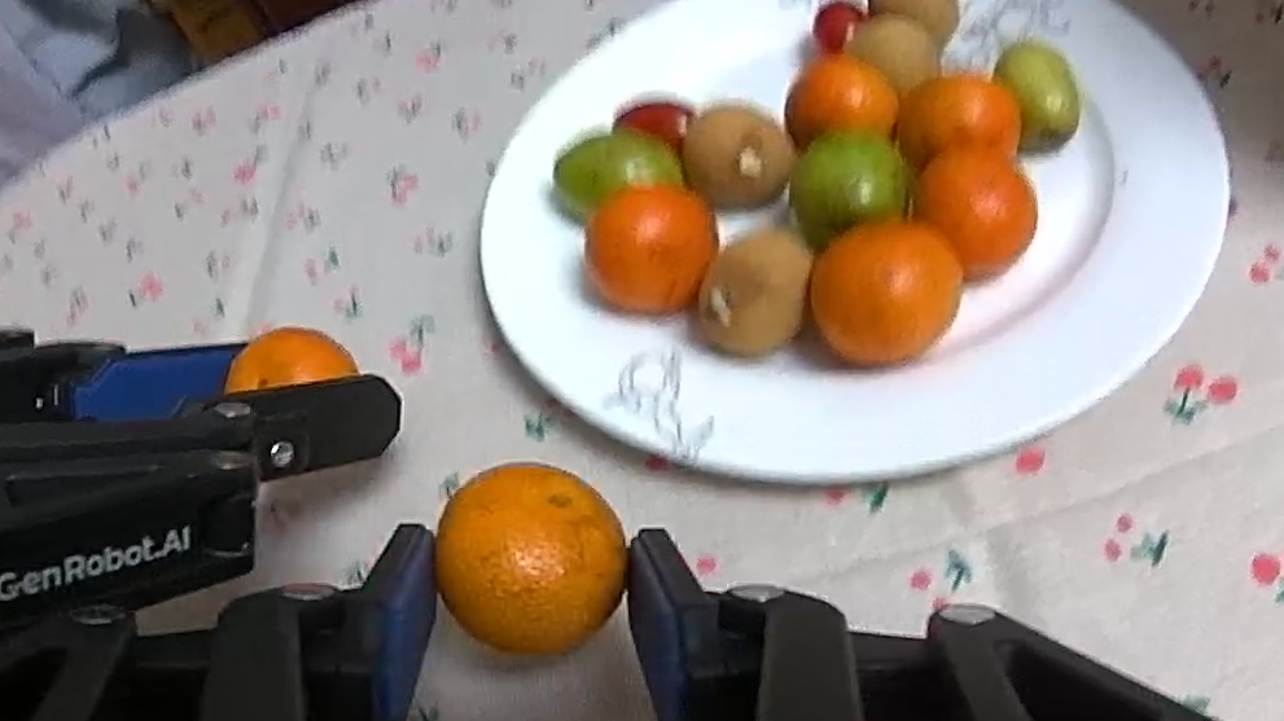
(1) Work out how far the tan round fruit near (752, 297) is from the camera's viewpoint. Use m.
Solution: ~0.207 m
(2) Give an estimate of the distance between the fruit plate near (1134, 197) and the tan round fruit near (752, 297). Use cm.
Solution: ~10.1 cm
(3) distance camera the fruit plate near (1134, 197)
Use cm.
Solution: ~19.9 cm
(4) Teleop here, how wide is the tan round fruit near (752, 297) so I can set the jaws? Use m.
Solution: ~0.023 m
